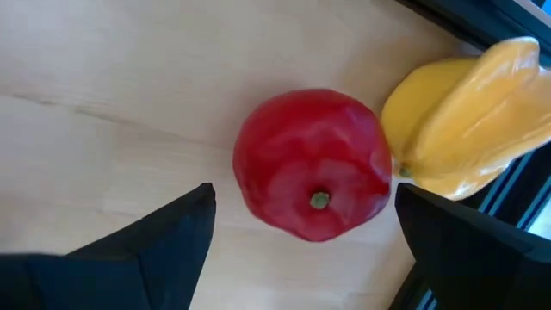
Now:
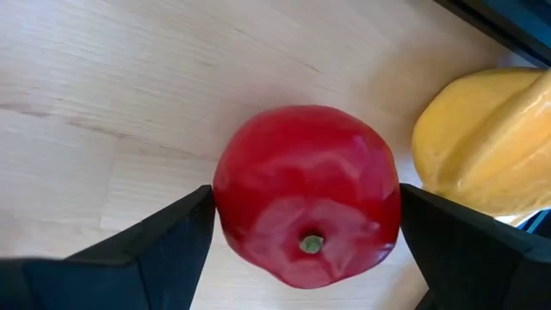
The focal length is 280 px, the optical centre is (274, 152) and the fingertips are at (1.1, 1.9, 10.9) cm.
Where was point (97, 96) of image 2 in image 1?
[101, 87]
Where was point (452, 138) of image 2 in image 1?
[413, 115]
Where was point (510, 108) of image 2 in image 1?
[457, 85]
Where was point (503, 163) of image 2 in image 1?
[452, 131]
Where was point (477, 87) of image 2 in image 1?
[436, 71]
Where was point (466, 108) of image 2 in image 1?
[425, 90]
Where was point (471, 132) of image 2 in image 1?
[428, 108]
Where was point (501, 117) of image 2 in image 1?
[450, 92]
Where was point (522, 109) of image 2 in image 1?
[464, 84]
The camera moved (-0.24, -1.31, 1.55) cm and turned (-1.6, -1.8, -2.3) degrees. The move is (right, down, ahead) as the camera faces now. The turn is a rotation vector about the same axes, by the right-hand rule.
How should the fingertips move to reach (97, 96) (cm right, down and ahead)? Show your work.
Match in image 1: (101, 87)
Lens distortion: small
With the camera's turn undone = (101, 87) rotated by (1.6, 1.8, 2.3) degrees = (115, 73)
Parallax in y = 73 - 96 = -23 px
Pixels from centre = 73 - 152 = -79 px
Depth = (focal length * move down - pixels from centre * move ahead) / parallax = (280 * (-1.31) - (-79) * 1.55) / (-23) = (-366.8 - (-122.45)) / (-23) = -244.35 / (-23) = 10.6 cm
Right of the camera = (x - centre x) * depth / focal length = (97 - 274) * 10.6 / 280 = -6.7 cm
Down from the camera = (y - centre y) * depth / focal length = (96 - 152) * 10.6 / 280 = -2.1 cm
From the fingertips = (right, down, depth) - fingertips = (-6.7, -2.1, 10.6) - (1.1, 1.9, 10.9) = (-7.8, -4.0, -0.3) cm
Would the fingertips close on that exact spot? no
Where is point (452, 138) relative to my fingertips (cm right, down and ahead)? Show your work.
Match in image 1: (413, 115)
Lens distortion: small
With the camera's turn undone = (413, 115) rotated by (1.6, 1.8, 2.3) degrees = (426, 112)
Parallax in x = 426 - 452 = -26 px
Pixels from centre = 426 - 274 = 152 px
Depth = (focal length * move right - pixels from centre * move ahead) / parallax = (280 * (-0.24) - 152 * 1.55) / (-26) = (-67.2 - 235.6) / (-26) = -302.8 / (-26) = 11.6 cm
Right of the camera = (x - centre x) * depth / focal length = (452 - 274) * 11.6 / 280 = 7.4 cm
Down from the camera = (y - centre y) * depth / focal length = (138 - 152) * 11.6 / 280 = -0.6 cm
From the fingertips = (right, down, depth) - fingertips = (7.4, -0.6, 11.6) - (1.1, 1.9, 10.9) = (6.3, -2.5, 0.7) cm
Would the fingertips close on that exact spot? no
